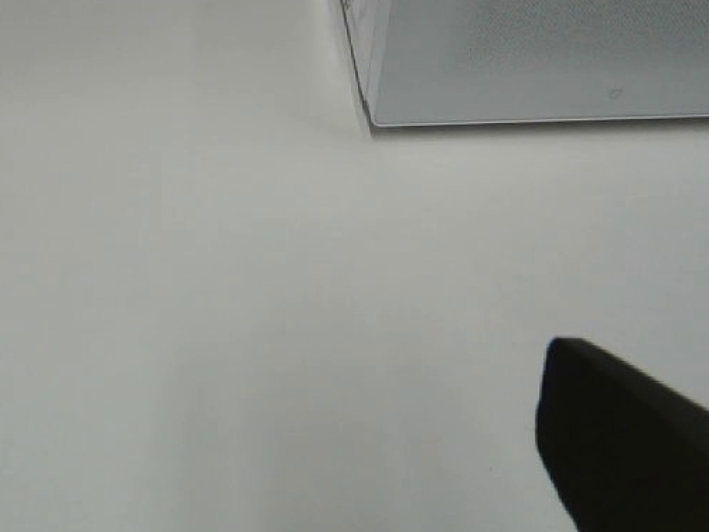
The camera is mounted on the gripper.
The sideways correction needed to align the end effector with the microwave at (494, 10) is 15.0 centimetres to the right.
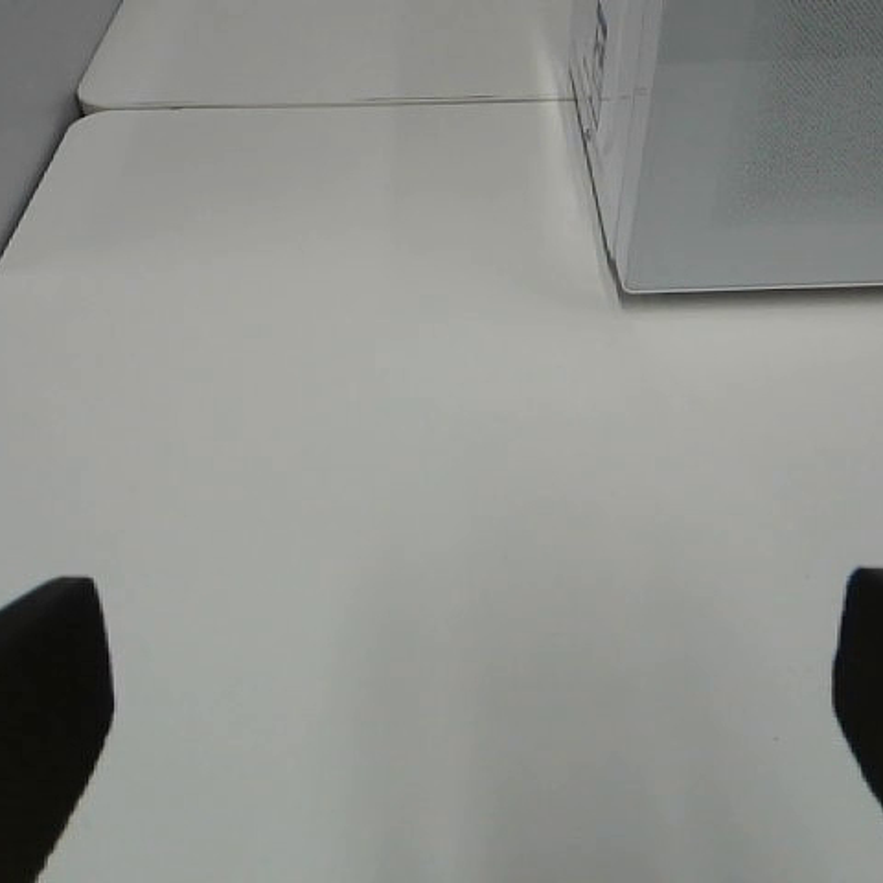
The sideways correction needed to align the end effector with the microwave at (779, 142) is 15.0 centimetres to the right.
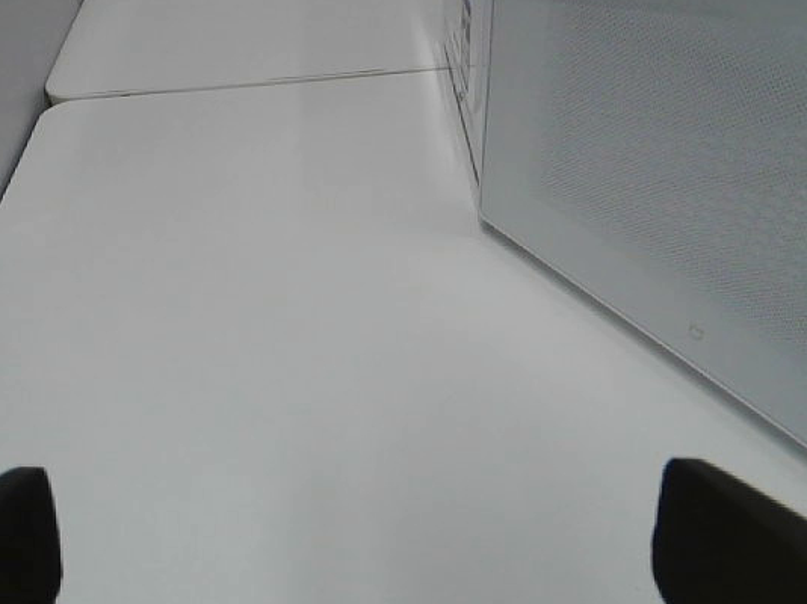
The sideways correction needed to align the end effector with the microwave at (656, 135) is 14.8 centimetres to the right.
